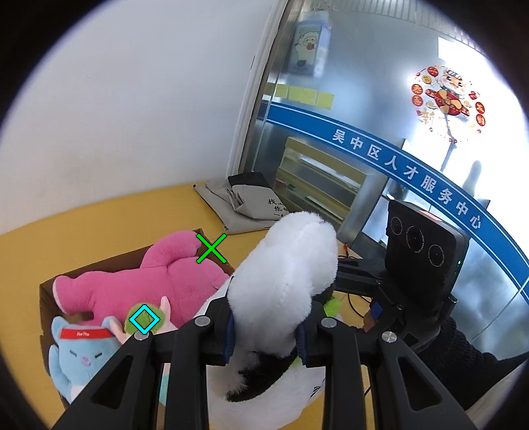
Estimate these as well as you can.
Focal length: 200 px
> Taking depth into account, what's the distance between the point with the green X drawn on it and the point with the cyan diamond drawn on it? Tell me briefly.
Around 27.7 cm.
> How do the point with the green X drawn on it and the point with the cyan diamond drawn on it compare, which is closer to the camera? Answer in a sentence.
The point with the cyan diamond drawn on it sits closer.
